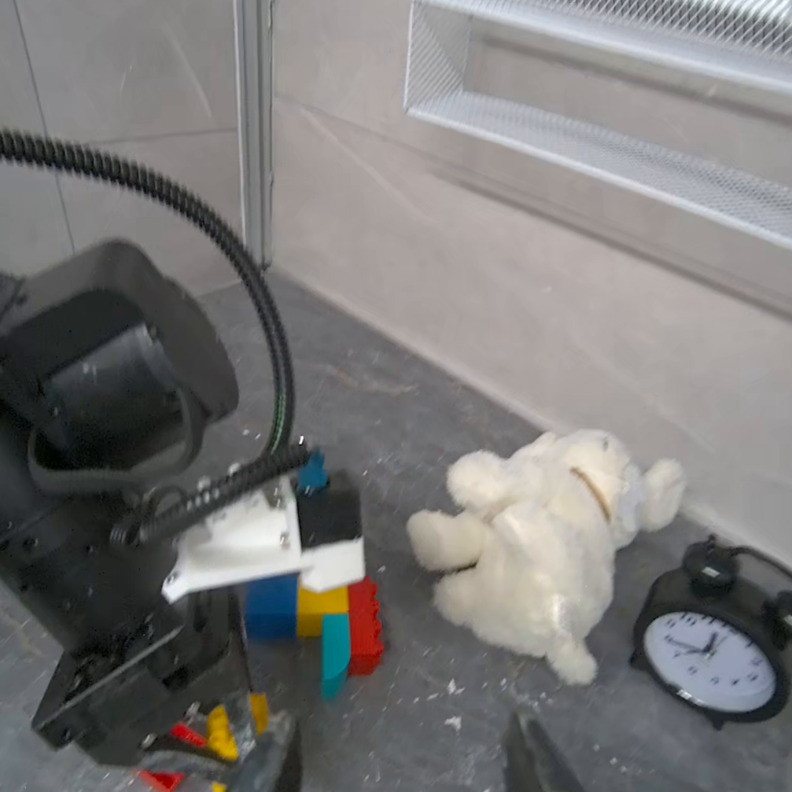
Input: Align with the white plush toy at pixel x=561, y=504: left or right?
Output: The answer is right.
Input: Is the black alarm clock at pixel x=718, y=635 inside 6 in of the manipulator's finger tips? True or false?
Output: False
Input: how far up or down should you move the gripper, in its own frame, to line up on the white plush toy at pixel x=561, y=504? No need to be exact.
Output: Go 14 cm down.
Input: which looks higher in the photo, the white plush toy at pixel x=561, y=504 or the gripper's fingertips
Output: The white plush toy at pixel x=561, y=504 is higher in the photo.
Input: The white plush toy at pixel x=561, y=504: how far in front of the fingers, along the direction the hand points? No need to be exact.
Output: Approximately 29 cm.
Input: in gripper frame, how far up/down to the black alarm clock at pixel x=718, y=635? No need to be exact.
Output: You'd move 19 cm down.
